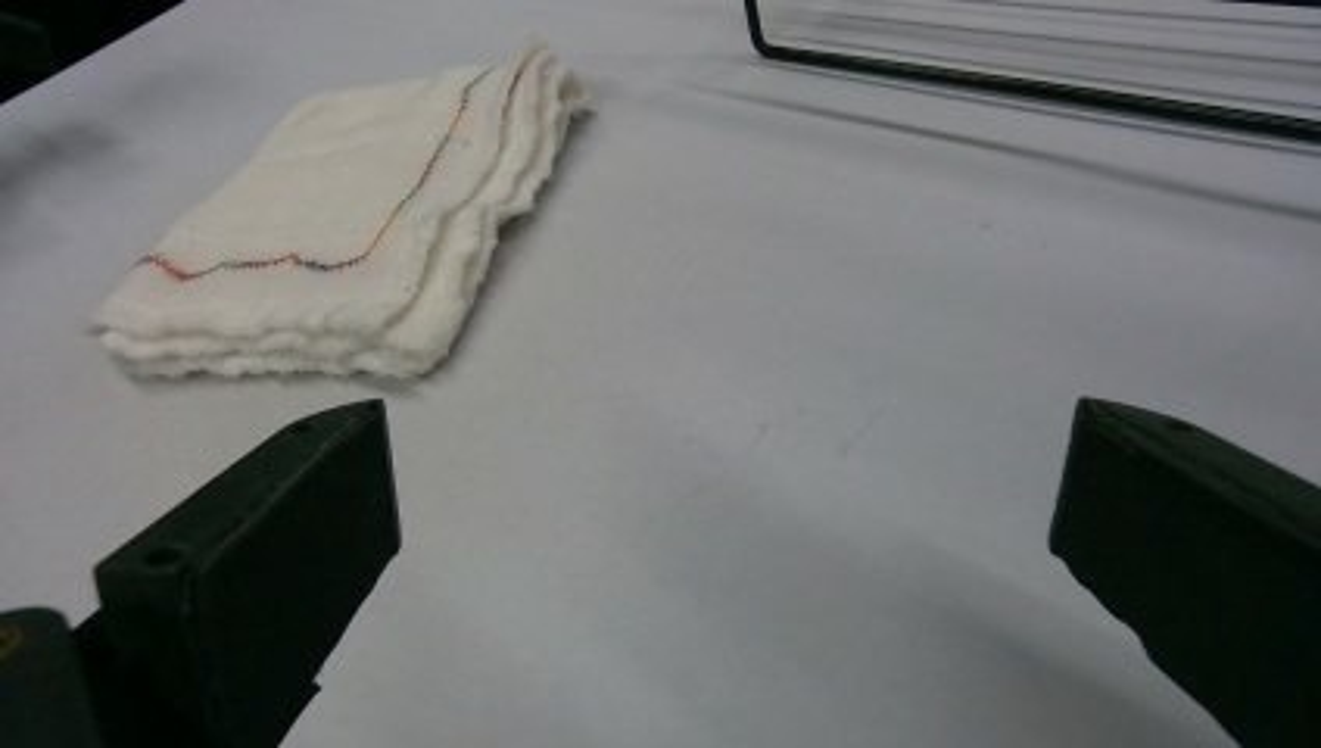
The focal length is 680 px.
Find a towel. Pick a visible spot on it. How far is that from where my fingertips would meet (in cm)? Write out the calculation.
Where the fingertips would meet: at (712, 413), depth ≈ 11.2 cm
Towel: at (313, 272), depth ≈ 21.5 cm
Ahead = object depth − fingertip depth = 21.5 − 11.2 = 10.3 cm
Right of the fingertips ≈ -11.9 cm
Down from the fingertips ≈ -3.9 cm
Total distance = √(ahead² + right² + down²) = √(10.3² + (-11.9)² + (-3.9)²) = 16.2 cm
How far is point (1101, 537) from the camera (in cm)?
7.8
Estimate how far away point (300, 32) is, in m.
0.407
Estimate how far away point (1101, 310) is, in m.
0.150
